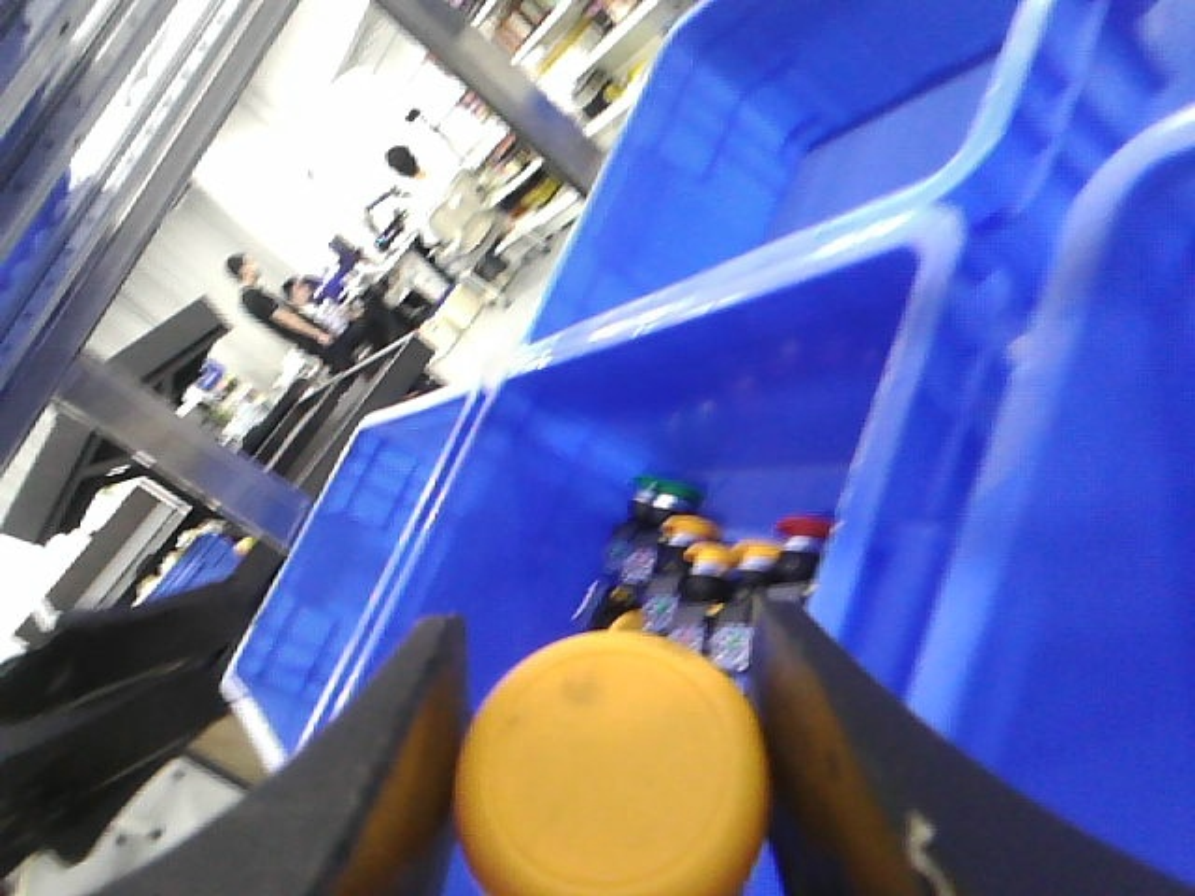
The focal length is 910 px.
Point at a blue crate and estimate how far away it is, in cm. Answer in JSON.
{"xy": [450, 506], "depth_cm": 63.1}
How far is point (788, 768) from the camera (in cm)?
9.8
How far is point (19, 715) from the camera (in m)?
0.30
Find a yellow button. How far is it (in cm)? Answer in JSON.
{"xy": [615, 786], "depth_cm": 9.7}
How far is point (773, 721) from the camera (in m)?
0.10
